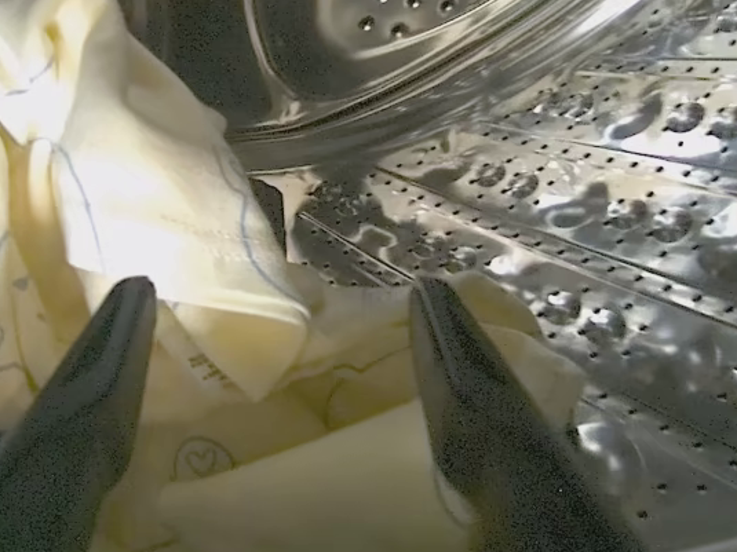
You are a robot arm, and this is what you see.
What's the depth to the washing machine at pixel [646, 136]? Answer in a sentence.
The washing machine at pixel [646, 136] has a depth from the camera of 22.2 centimeters.
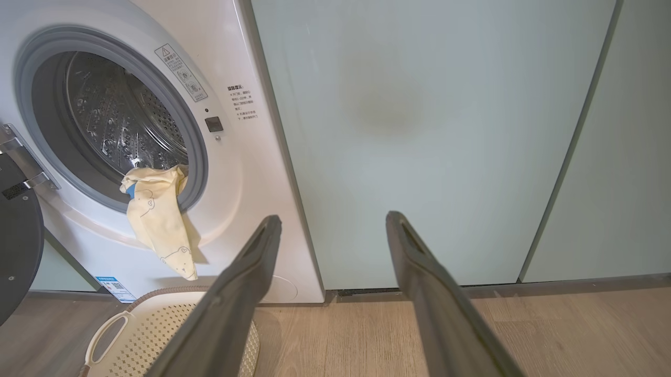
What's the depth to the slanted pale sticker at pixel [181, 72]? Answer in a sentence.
The slanted pale sticker at pixel [181, 72] has a depth from the camera of 35.4 centimeters.
